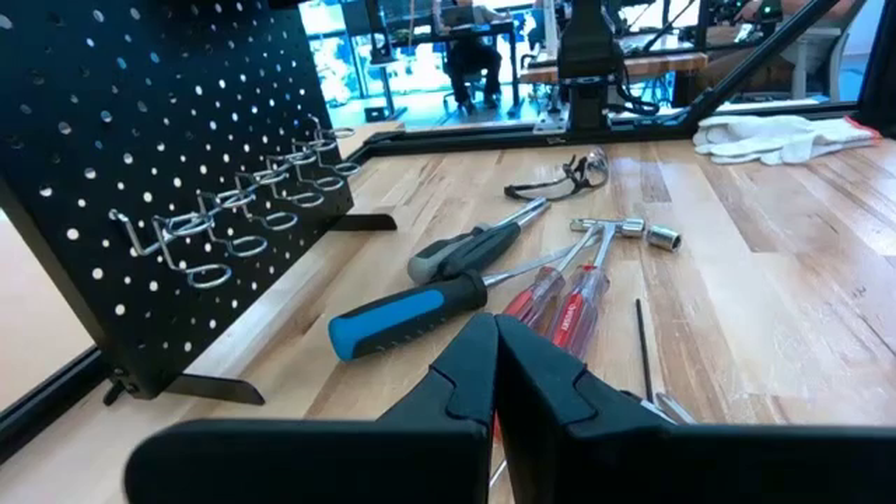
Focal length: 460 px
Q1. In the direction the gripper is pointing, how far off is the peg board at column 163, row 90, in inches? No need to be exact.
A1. 9 in

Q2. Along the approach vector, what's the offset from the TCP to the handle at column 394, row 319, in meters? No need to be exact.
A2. 0.20 m

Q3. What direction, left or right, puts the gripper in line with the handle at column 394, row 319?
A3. Left

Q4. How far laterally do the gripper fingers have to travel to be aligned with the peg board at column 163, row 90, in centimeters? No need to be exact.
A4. Left by 20 cm

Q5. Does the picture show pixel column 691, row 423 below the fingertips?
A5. Yes

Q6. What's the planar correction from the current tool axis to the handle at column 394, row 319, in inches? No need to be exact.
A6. Left by 2 in, down by 4 in

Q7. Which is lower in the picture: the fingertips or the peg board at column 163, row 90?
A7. The fingertips

